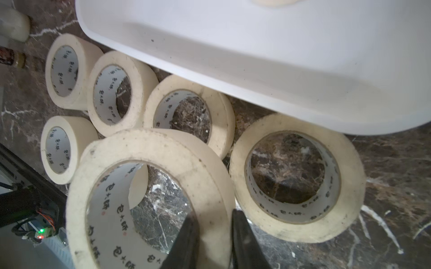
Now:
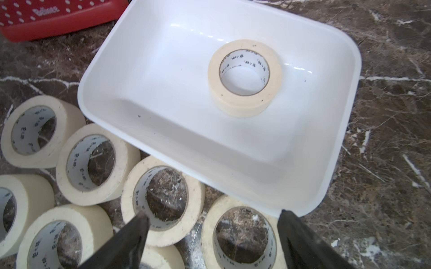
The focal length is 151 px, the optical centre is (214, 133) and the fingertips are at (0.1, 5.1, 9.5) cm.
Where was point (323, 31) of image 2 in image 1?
out of view
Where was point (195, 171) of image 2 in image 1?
[218, 80]
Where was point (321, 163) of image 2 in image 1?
out of view
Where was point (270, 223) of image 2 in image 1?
[331, 151]
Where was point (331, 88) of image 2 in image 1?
out of view
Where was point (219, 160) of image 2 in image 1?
[254, 77]
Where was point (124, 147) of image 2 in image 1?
[137, 73]
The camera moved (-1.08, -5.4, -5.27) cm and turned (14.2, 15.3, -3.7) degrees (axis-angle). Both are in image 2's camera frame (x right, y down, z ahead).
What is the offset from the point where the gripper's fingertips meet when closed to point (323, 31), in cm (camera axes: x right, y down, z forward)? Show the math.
In image 1: out of view, so can't triangulate
Estimated depth ≈ 21.0 cm
Right of the camera ≈ 15.2 cm
Down from the camera ≈ -13.2 cm
From the fingertips = (right, down, depth) − fingertips = (15.2, -13.2, 21.0) − (0.1, 5.1, 9.5) = (15.1, -18.3, 11.5) cm
Would the fingertips close on that exact spot? no
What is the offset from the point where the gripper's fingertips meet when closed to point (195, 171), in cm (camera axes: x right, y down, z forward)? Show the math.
In image 1: (218, 80)
Lens distortion: small, but non-square pixels can throw off triangulation
Estimated depth ≈ 17.8 cm
Right of the camera ≈ -2.3 cm
Down from the camera ≈ 4.2 cm
From the fingertips = (right, down, depth) − fingertips = (-2.3, 4.2, 17.8) − (0.1, 5.1, 9.5) = (-2.4, -0.9, 8.3) cm
Would the fingertips close on that exact spot? no
